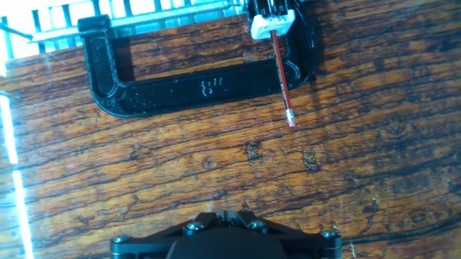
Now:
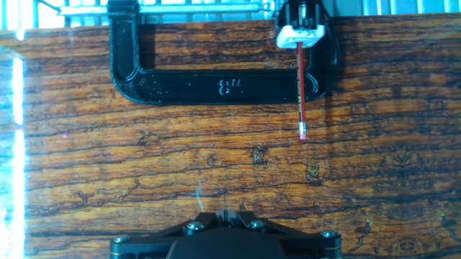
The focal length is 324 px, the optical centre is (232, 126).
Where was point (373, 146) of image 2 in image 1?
[365, 123]
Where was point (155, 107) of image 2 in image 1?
[142, 119]
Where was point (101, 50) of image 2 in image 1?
[79, 70]
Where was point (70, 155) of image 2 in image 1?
[65, 181]
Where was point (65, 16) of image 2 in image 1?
[38, 42]
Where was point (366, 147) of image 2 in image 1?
[359, 125]
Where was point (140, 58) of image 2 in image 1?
[118, 72]
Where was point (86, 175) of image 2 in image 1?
[83, 198]
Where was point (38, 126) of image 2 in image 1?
[28, 157]
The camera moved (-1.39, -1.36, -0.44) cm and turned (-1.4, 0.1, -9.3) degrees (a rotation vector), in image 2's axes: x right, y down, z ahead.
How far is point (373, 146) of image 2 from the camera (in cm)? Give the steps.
Match in image 1: (365, 123)
Lens distortion: small
Corrected for the turn = (365, 123) rotated by (1.4, -0.1, 9.3) degrees = (364, 137)
Disparity in x = 364 - 373 = -9 px, too small to triangulate
Depth ≈ 44.2 cm
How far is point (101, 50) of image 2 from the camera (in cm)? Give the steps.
Match in image 1: (79, 70)
Lens distortion: small
Corrected for the turn = (79, 70) rotated by (1.4, -0.1, 9.3) degrees = (89, 38)
Disparity in x = 89 - 101 = -12 px
Pixels from centre = 89 - 232 = -143 px
Depth = (focal length · move right - pixels from centre · move ahead) / disparity = (324 · (-1.39) - (-143) · (-0.44)) / (-12) = (-450.36 - 62.92) / (-12) = -513.28 / (-12) = 42.8 cm
